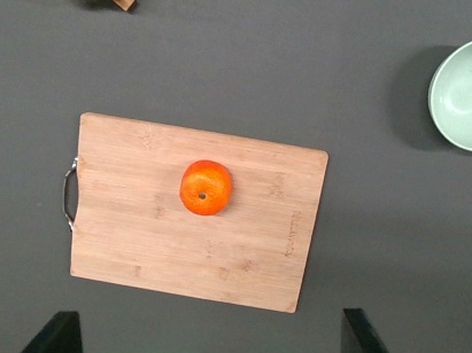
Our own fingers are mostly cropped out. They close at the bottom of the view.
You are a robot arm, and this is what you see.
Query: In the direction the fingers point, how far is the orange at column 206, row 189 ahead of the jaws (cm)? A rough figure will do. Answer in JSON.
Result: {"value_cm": 38}
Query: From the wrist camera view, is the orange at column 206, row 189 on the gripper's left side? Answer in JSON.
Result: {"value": true}
